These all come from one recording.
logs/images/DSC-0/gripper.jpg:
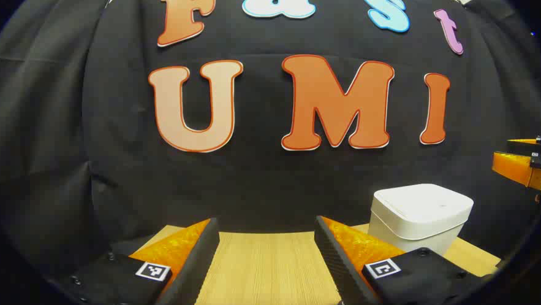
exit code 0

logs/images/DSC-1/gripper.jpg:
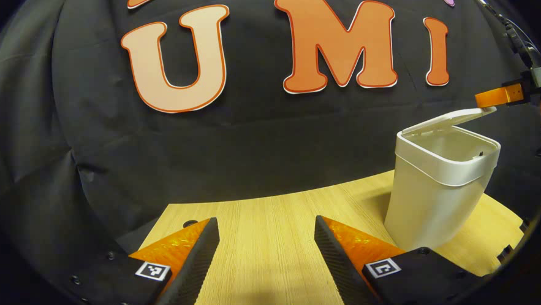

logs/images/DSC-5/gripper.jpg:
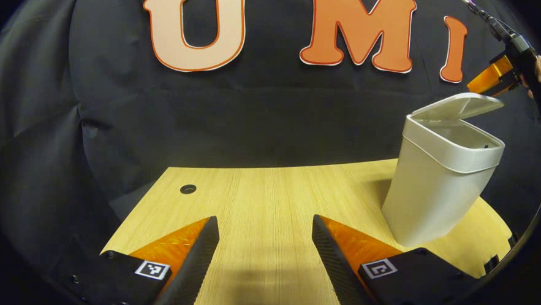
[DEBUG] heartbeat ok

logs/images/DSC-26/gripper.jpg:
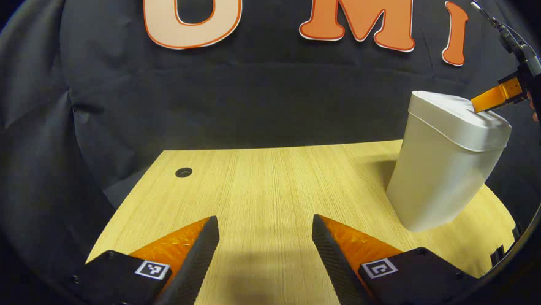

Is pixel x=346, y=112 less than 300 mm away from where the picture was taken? No.
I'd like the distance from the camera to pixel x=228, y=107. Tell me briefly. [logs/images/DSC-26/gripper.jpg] 511 mm from the camera.
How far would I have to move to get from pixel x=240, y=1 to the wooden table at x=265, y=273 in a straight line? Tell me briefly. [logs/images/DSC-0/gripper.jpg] Just about 1015 mm.
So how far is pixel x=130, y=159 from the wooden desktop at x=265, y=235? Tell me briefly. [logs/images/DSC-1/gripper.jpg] ~509 mm
